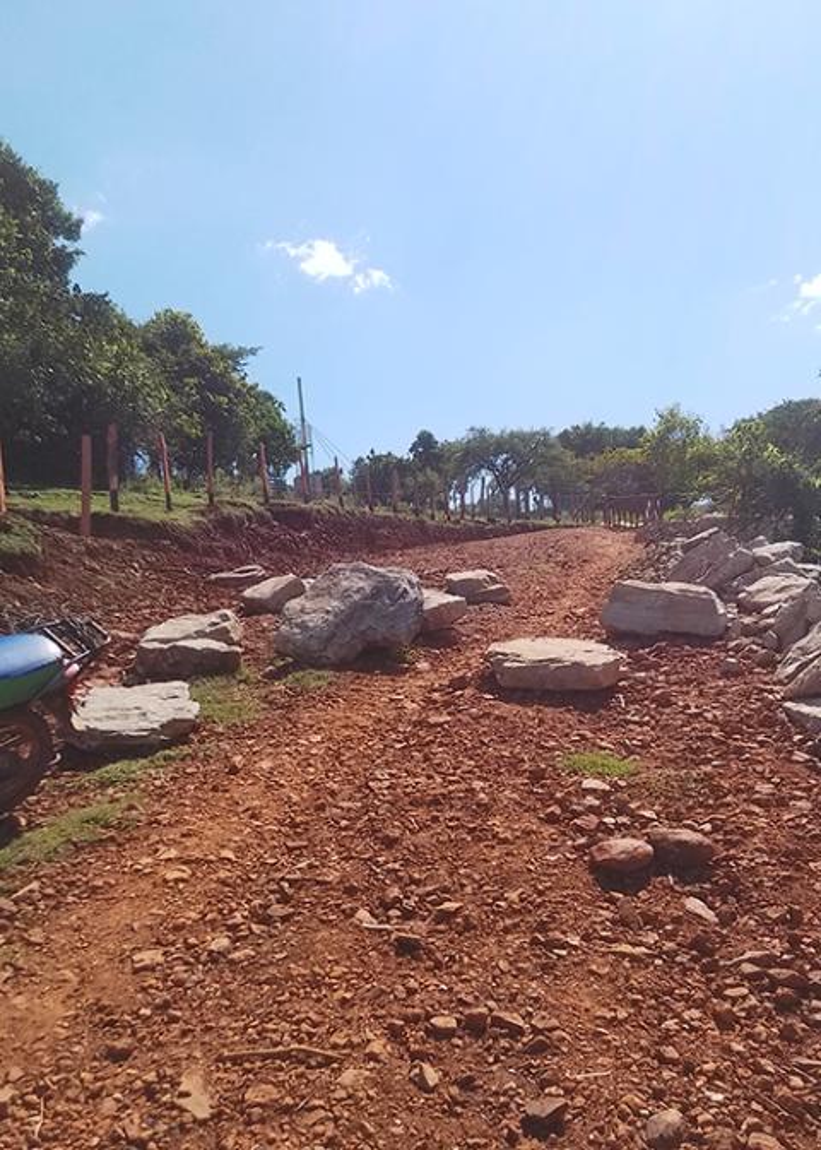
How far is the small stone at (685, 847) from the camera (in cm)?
355.1
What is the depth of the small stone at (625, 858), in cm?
352.0
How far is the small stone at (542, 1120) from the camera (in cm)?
226.4
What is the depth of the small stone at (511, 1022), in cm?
263.9
